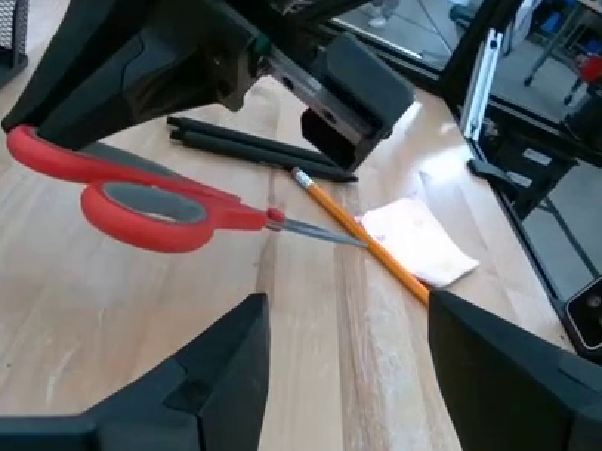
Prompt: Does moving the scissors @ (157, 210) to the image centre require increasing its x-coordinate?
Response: Yes

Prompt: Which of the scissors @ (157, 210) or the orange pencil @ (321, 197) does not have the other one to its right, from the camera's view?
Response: The orange pencil

